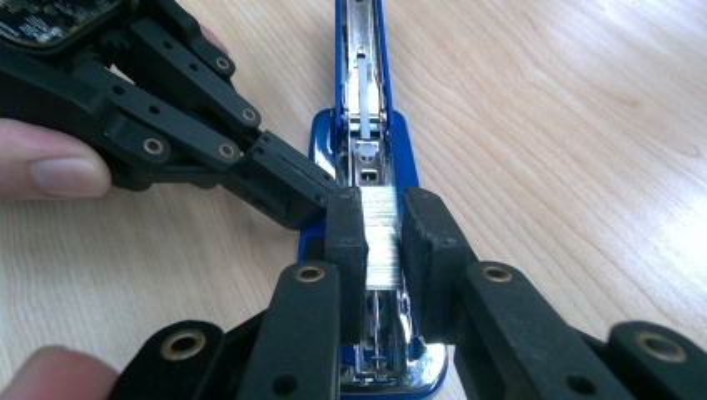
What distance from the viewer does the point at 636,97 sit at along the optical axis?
0.219 metres

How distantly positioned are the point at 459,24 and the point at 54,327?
273 millimetres

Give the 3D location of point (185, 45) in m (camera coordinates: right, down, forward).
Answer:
(-0.058, -0.053, 0.125)

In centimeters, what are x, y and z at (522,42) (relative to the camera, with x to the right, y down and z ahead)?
(11.2, -10.4, 23.8)

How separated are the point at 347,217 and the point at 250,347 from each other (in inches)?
1.31

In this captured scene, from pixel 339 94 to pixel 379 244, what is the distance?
0.296ft

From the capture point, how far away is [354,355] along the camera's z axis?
11.3 cm

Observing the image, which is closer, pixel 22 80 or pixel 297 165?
pixel 22 80

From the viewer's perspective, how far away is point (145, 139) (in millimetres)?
101

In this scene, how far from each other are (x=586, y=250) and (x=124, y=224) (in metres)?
0.211

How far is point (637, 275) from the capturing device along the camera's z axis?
0.533 ft

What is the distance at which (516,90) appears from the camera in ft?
0.709

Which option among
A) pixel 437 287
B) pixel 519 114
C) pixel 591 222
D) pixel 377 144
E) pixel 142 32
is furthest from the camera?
pixel 519 114

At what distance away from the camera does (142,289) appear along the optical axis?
0.487ft

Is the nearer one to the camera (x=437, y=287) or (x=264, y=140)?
(x=437, y=287)

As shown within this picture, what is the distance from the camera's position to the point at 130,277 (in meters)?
0.151

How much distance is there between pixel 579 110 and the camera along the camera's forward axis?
0.691 feet

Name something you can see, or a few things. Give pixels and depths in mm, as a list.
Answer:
- staple strip (381, 239): 95 mm
